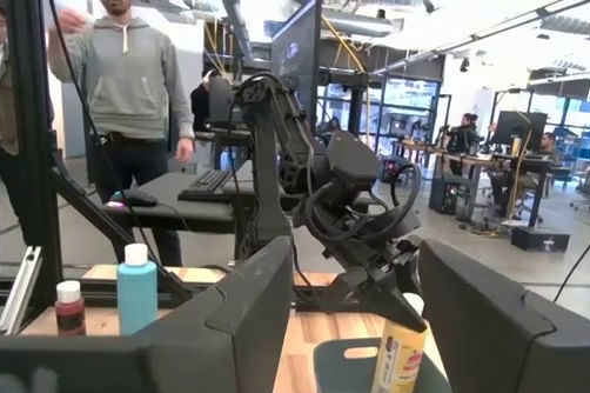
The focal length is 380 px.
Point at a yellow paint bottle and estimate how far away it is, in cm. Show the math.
Position in the image: (397, 371)
Edges: (376, 368), (415, 378)
Apparent size = √((415 − 376)² + (378 − 368)²) = 40 px
True size ≈ 4.6 cm
Depth = focal length × true size / apparent size = 380 × 4.6 / 40 = 43.7 cm
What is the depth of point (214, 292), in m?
0.074
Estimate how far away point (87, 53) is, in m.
1.634
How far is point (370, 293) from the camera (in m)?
0.418
